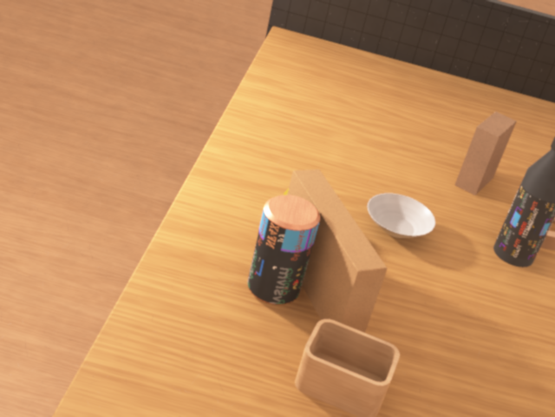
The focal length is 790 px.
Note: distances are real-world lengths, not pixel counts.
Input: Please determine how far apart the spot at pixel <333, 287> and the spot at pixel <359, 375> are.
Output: 130 mm
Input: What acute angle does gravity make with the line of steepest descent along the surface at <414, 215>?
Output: 49°
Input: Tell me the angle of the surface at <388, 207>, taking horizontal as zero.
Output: 41°
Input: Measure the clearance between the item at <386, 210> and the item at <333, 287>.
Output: 100 mm
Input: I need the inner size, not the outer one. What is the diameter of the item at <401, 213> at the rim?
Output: 98 mm
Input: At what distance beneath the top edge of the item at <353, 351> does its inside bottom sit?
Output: 48 mm
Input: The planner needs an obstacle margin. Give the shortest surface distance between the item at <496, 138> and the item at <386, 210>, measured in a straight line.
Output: 141 mm
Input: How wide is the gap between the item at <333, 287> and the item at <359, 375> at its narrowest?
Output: 21 mm
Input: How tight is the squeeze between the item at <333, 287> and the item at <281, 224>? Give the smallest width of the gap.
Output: 5 mm
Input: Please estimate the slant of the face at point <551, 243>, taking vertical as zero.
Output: 0°
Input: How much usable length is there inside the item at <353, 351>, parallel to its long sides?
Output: 87 mm
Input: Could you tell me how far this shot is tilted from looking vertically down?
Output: 55°
